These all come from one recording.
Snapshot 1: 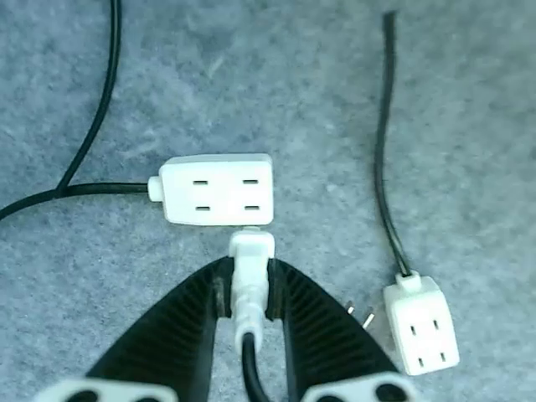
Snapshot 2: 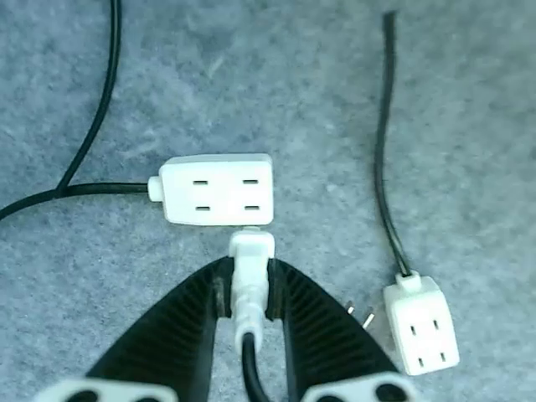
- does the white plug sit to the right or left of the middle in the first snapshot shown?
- right
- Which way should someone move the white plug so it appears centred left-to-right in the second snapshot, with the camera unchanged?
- left
